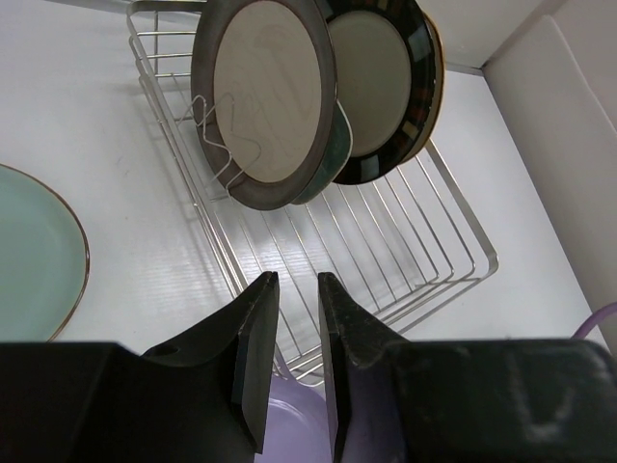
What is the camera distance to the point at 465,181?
2.164 ft

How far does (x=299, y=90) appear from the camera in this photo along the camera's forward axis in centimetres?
32.1

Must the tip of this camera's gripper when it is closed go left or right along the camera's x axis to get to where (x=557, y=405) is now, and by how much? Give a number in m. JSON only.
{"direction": "right", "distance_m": 0.026}

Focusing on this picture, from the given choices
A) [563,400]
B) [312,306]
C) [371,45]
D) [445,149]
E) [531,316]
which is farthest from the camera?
[445,149]

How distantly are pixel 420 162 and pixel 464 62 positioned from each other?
38.4cm

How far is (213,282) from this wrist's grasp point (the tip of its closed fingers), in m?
0.27

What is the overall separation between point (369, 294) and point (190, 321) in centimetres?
22.3

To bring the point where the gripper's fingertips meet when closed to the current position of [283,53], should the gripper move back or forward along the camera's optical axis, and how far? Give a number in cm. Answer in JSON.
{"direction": "forward", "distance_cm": 17.5}

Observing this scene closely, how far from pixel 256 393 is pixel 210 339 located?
28 mm

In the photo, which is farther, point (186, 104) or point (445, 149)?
point (445, 149)

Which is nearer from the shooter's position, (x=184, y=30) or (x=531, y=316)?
(x=184, y=30)

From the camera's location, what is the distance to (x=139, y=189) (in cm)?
40.3

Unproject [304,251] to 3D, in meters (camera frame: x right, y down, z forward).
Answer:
(-0.009, 0.017, 0.462)

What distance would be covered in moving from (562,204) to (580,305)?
20.6cm

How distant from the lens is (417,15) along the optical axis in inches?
13.77

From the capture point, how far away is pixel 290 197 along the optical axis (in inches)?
13.74

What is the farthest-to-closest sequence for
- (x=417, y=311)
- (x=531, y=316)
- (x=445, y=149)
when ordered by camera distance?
1. (x=445, y=149)
2. (x=531, y=316)
3. (x=417, y=311)

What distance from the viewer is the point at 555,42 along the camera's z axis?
743 millimetres

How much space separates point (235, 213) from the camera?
442mm

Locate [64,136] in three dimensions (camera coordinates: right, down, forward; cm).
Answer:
(-25.7, -10.4, 38.8)

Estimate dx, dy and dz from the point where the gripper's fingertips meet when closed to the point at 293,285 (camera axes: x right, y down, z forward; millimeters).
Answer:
(-15, 41, 291)

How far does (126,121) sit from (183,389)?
0.45 metres

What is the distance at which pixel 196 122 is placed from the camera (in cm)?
43.3

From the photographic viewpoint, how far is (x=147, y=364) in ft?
0.14

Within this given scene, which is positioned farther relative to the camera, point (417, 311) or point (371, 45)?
point (417, 311)

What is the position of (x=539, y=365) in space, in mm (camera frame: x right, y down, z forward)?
(20, 11, 33)

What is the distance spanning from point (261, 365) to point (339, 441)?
3.8cm
